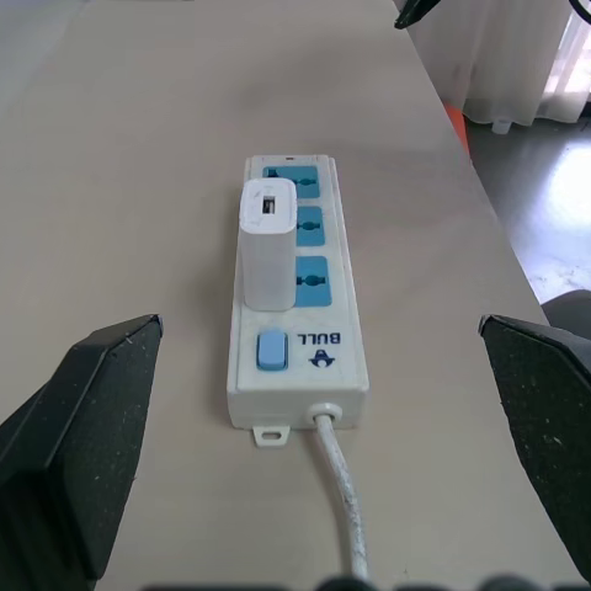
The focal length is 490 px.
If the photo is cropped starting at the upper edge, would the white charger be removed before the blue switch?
Yes.
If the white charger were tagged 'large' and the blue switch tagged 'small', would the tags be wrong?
No.
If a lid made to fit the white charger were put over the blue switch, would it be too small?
No.
